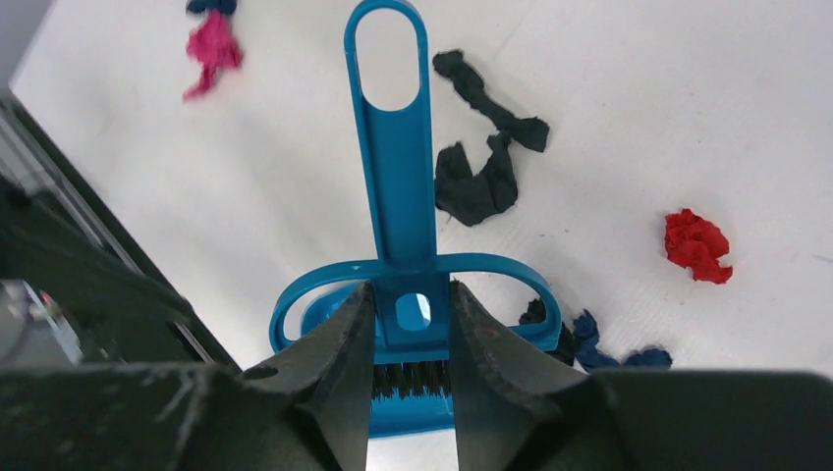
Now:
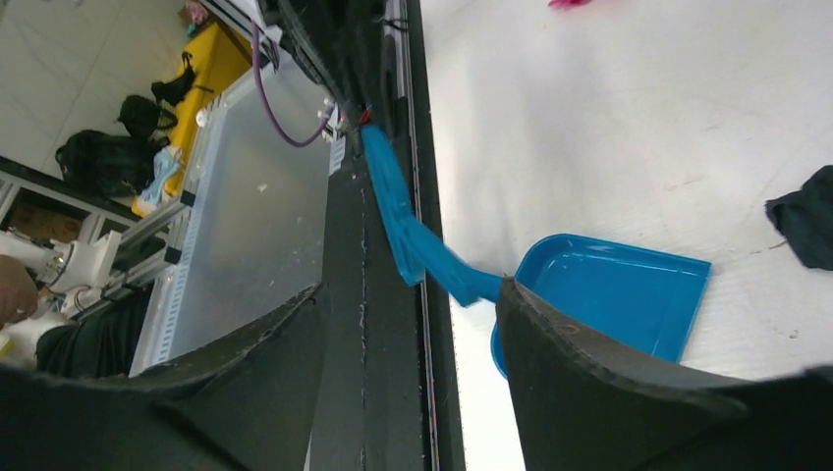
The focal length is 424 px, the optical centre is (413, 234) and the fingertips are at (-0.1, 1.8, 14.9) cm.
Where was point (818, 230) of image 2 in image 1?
[458, 202]
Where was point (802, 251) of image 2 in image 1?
[460, 218]
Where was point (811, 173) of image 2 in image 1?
[436, 160]
